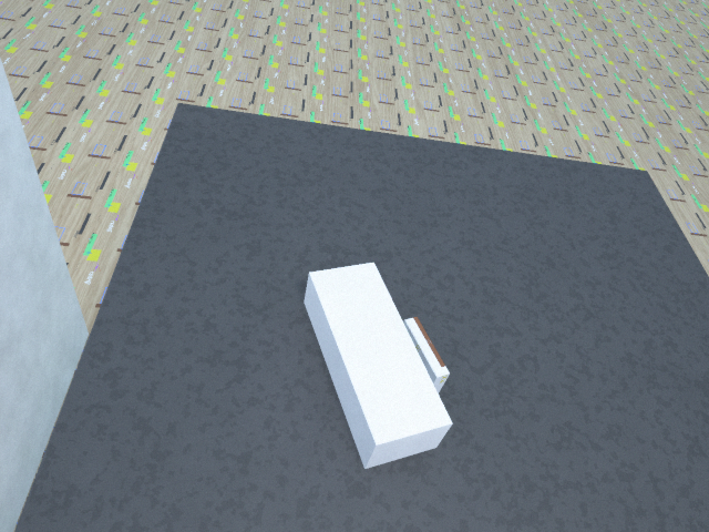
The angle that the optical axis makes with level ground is 47°.
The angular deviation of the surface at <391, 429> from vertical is 90°.
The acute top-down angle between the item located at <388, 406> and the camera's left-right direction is 70°.
